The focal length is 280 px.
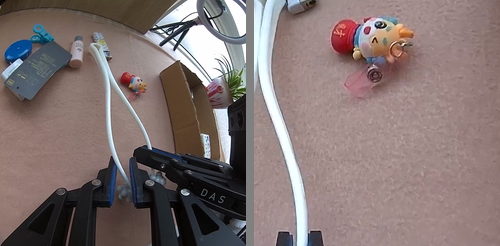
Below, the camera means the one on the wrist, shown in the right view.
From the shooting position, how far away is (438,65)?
0.523 feet

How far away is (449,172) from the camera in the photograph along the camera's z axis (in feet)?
0.452

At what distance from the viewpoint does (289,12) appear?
19.4 cm

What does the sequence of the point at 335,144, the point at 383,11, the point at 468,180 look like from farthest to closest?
the point at 383,11 > the point at 335,144 > the point at 468,180

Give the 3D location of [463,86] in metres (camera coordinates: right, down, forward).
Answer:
(0.049, -0.021, 0.152)

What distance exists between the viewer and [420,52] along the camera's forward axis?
0.164 m

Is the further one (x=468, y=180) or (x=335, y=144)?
(x=335, y=144)

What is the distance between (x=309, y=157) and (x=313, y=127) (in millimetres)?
18

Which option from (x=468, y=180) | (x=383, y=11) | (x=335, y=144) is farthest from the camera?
(x=383, y=11)

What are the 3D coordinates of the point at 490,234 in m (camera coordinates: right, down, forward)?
(0.059, 0.051, 0.123)

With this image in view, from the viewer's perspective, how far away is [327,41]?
18.1cm

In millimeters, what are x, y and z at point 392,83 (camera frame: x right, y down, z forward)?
(10, -23, 161)

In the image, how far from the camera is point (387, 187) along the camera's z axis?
0.463ft

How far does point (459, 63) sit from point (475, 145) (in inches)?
1.87

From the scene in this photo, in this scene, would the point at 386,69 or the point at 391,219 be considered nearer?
the point at 391,219

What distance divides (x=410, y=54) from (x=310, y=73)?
0.064 m

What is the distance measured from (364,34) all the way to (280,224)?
119 millimetres

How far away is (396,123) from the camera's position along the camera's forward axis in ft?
0.499

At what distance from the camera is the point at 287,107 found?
17.0cm

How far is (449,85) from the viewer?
154 millimetres

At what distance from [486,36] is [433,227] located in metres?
0.115

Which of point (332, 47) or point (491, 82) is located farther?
point (332, 47)

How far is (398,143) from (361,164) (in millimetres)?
23
